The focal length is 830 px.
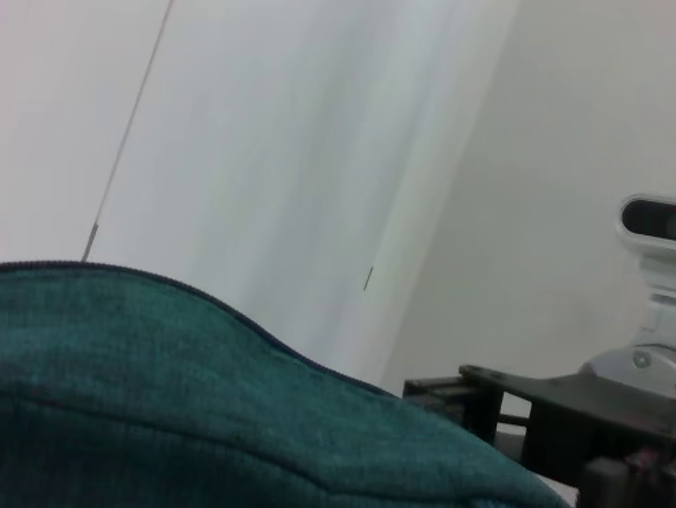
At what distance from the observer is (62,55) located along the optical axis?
0.489 meters

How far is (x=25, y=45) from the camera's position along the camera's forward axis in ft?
1.514

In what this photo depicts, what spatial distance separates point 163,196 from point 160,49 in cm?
11.7

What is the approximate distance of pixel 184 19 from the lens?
1.893 feet

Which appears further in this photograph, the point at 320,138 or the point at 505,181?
the point at 505,181

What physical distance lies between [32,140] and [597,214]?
108.6cm

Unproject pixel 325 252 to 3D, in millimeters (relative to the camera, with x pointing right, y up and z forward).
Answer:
(-15, 2, 979)

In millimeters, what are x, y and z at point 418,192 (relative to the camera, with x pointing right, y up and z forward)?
(119, 92, 1234)

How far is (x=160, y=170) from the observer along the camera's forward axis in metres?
0.618

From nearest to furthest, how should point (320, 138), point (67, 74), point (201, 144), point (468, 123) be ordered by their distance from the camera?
1. point (67, 74)
2. point (201, 144)
3. point (320, 138)
4. point (468, 123)

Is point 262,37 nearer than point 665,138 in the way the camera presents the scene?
Yes

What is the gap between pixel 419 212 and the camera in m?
1.280

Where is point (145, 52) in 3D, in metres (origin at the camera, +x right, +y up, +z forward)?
(-0.127, 0.134, 0.554)

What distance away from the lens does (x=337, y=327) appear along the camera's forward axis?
1.121m

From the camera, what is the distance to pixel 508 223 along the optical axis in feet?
4.625

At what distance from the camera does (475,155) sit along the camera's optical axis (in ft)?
4.651

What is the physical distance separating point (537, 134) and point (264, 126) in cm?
78.3

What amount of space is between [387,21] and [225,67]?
1.015 feet

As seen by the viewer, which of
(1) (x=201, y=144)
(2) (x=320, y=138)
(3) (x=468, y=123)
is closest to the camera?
(1) (x=201, y=144)

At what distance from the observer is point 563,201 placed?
1.397 m

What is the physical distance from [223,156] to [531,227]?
0.829 meters

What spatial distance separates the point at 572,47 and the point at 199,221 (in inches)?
36.16

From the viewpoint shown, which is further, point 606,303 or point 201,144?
point 606,303
